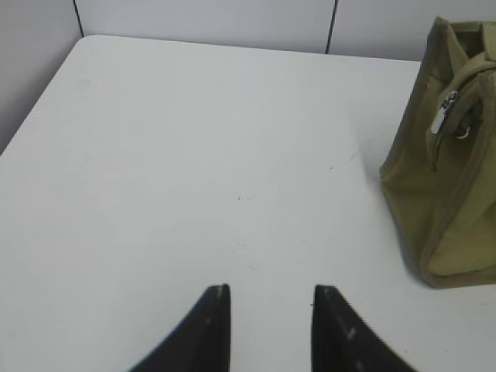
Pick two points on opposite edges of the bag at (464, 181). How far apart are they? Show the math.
Physical span ≈ 24.5 cm
Edge pixels: (464, 22), (464, 284)
Span in pixels = 284 − 22 = 262 px
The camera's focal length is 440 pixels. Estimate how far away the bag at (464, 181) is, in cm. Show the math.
Distance from the camera = focal length × physical span ÷ span in pixels = 440 × 24.5 ÷ 262 = 41.1 cm
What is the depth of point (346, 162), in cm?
57.4
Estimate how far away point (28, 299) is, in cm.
40.1
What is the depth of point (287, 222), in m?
0.492
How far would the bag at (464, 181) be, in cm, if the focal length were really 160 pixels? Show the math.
Distance from the camera = focal length × physical span ÷ span in pixels = 160 × 24.5 ÷ 262 = 15.0 cm
